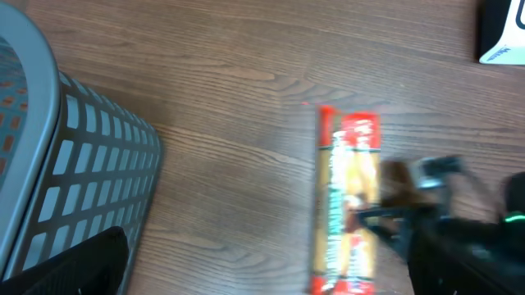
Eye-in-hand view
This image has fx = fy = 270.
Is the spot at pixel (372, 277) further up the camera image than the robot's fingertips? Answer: No.
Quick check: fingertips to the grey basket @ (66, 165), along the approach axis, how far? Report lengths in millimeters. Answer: 107 millimetres.
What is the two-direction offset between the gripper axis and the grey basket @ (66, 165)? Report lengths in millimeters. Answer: Left: 153 millimetres, then down: 30 millimetres.
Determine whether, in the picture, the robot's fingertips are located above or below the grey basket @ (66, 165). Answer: Below.
